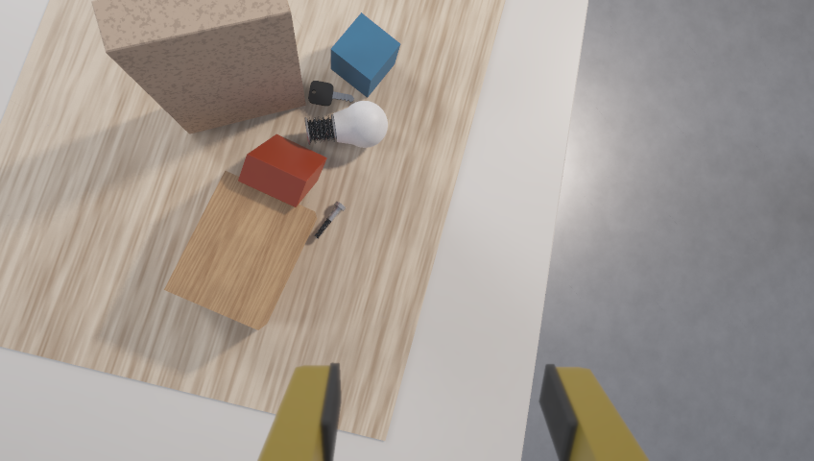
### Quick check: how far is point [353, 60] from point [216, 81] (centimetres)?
13

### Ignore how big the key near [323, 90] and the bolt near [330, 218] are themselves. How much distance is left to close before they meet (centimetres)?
9

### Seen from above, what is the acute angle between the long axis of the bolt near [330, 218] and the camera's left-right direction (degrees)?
54

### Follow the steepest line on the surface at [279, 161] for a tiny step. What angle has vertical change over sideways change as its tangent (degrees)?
58

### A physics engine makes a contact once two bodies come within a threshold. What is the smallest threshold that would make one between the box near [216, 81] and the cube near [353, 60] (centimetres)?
3

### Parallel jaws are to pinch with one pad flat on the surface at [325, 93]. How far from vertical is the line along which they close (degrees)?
0

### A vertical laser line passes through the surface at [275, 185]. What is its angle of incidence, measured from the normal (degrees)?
31

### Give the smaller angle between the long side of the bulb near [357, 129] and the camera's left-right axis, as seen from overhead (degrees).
9

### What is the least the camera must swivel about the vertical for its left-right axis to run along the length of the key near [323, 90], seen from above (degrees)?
8

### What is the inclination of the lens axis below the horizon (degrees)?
80

